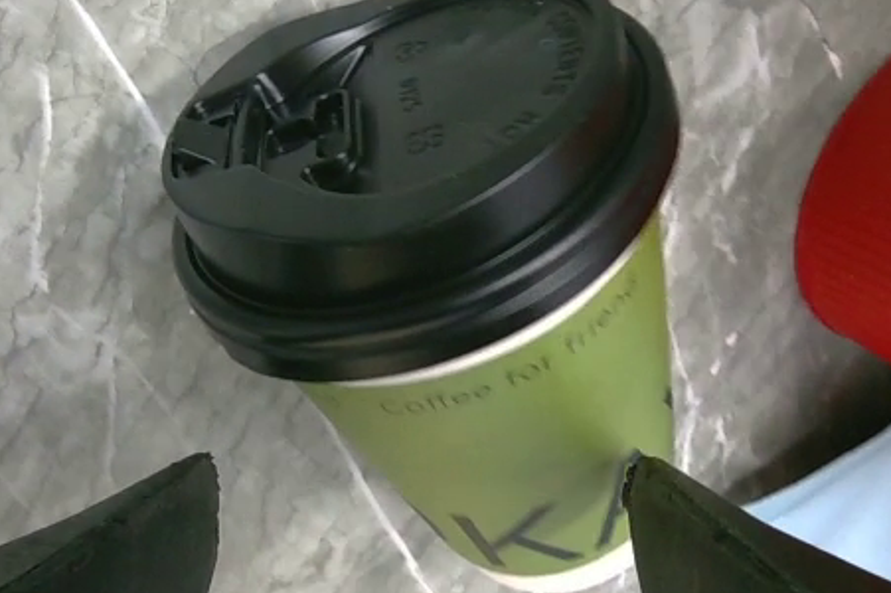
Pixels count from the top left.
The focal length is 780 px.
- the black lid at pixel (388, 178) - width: 8.5 cm
